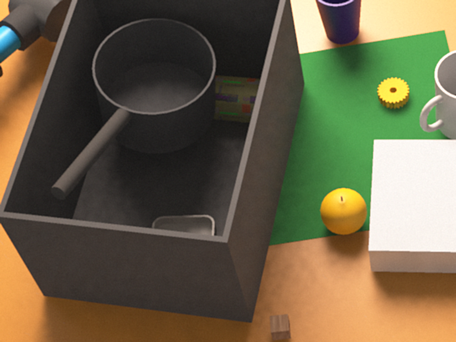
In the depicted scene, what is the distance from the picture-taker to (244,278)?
1.607m

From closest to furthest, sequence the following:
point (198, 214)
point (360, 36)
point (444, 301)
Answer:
point (444, 301)
point (198, 214)
point (360, 36)

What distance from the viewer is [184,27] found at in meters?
1.767

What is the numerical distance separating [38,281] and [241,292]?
297 millimetres

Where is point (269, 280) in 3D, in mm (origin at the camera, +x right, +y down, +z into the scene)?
(57, 150, 1713)

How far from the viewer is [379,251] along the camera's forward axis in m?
1.647

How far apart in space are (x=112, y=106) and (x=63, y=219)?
21.3 centimetres

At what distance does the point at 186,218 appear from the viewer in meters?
1.763

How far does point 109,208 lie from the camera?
1811mm

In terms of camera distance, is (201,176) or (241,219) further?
(201,176)

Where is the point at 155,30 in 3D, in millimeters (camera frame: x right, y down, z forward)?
(-103, -200, 1789)

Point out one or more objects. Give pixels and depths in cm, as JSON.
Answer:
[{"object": "pot", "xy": [149, 83], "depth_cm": 182.2}, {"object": "gear", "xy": [393, 92], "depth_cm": 184.8}]

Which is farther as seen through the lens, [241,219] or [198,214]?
[198,214]

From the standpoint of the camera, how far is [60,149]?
5.711 ft

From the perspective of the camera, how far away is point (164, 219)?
5.798 feet

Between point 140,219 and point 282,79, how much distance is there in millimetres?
289

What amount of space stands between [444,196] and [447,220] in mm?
38

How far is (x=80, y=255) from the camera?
63.55 inches
